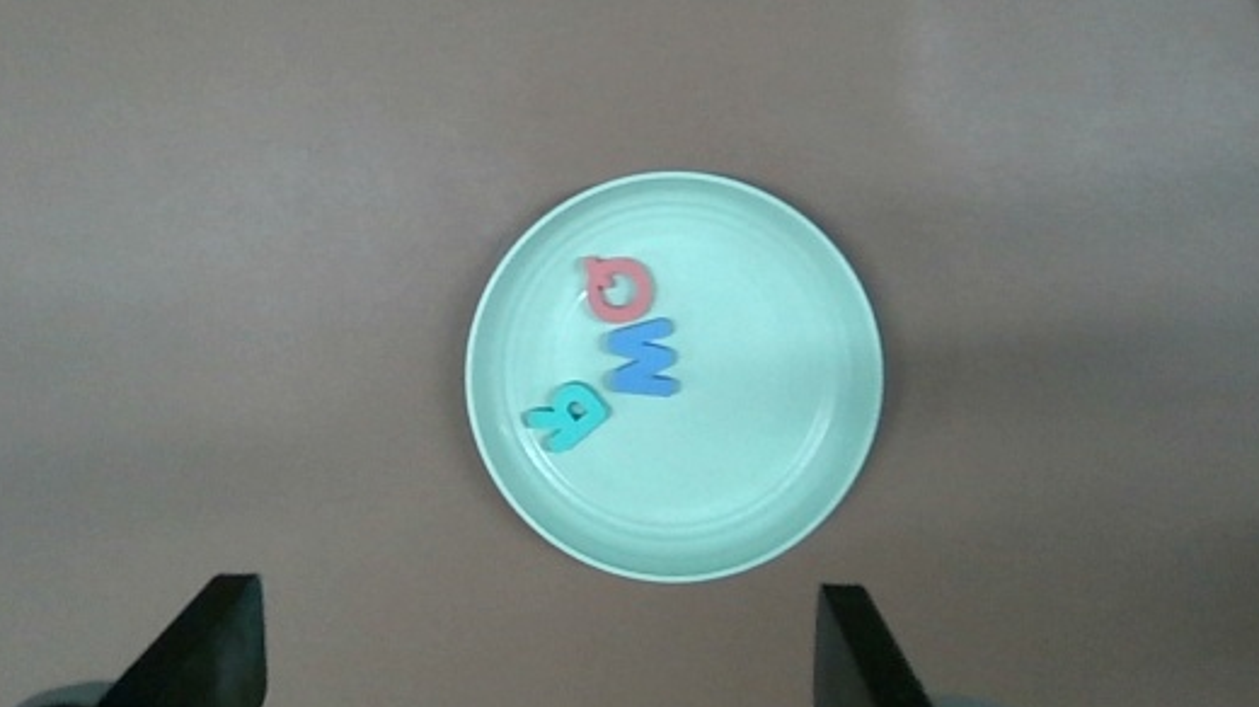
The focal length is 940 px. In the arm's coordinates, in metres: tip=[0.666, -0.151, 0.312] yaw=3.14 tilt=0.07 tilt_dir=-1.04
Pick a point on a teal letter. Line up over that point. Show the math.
Teal letter: at (575, 410)
Where the gripper would land: (604, 380)
Offset right in the image ≈ -0.015 m
Offset up in the image ≈ -0.014 m
Image right, in the arm's axes = (cos(yaw), sin(yaw)) = (cos(3.14), sin(3.14)) = (-1.000, 0.002)
Image up, in the arm's axes = (-sin(yaw), cos(yaw)) = (-0.002, -1.000)
Move = offset right × image right + offset up × image up = -0.015 × (-1.000, 0.002) + (-0.014) × (-0.002, -1.000) = (0.015, 0.014) m
Goal = tip + move = (0.666, -0.151) + (0.015, 0.014) = (0.681, -0.137) m
Distance to move = √(0.015² + 0.014²) = 0.021 m
Lined up before the move (within 0.02 m)? 0.021 ≥ 0.02, so no
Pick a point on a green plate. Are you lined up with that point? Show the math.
Green plate: at (686, 483)
Where the gripper would land: (604, 380)
Offset right in the image ≈ 0.040 m
Offset up in the image ≈ -0.053 m
Image right, in the arm's axes = (cos(yaw), sin(yaw)) = (cos(3.14), sin(3.14)) = (-1.000, 0.002)
Image up, in the arm's axes = (-sin(yaw), cos(yaw)) = (-0.002, -1.000)
Move = offset right × image right + offset up × image up = 0.040 × (-1.000, 0.002) + (-0.053) × (-0.002, -1.000) = (-0.040, 0.053) m
Goal = tip + move = (0.666, -0.151) + (-0.040, 0.053) = (0.626, -0.098) m
Distance to move = √((-0.040)² + 0.053²) = 0.066 m
Lined up (within 0.02 m)? 0.066 ≥ 0.02, so no
